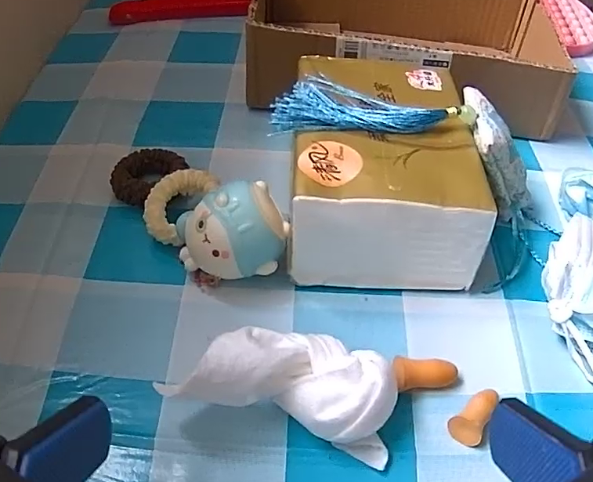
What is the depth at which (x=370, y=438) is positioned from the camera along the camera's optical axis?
23.0cm

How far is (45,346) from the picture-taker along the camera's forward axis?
263mm

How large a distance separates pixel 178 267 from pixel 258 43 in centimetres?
15.7

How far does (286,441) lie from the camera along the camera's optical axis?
23.6 centimetres

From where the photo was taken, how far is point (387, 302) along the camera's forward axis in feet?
0.955

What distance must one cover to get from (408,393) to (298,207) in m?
0.097

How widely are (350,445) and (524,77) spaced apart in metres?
0.266

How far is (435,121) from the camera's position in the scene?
11.29 inches

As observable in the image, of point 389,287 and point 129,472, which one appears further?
point 389,287

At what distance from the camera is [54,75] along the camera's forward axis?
0.436 meters

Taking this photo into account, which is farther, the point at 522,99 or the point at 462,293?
the point at 522,99

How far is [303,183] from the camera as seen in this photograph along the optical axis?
0.260 metres

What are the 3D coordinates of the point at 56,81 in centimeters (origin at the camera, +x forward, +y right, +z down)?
(42.9, -19.2, -12.9)

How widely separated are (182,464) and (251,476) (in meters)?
0.030

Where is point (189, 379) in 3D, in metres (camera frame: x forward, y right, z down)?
(0.211, -0.040, 0.051)

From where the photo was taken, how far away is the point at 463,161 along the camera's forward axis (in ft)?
0.906

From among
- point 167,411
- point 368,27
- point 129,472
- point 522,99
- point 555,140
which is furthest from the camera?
point 368,27

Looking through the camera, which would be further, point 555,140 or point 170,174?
point 555,140

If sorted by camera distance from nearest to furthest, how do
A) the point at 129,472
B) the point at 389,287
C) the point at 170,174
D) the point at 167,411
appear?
1. the point at 129,472
2. the point at 167,411
3. the point at 389,287
4. the point at 170,174

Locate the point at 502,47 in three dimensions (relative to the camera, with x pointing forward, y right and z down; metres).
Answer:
(0.478, 0.183, -0.174)

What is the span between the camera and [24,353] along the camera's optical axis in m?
0.259

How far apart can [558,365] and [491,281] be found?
0.060 metres

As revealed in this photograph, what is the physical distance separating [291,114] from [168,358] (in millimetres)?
133
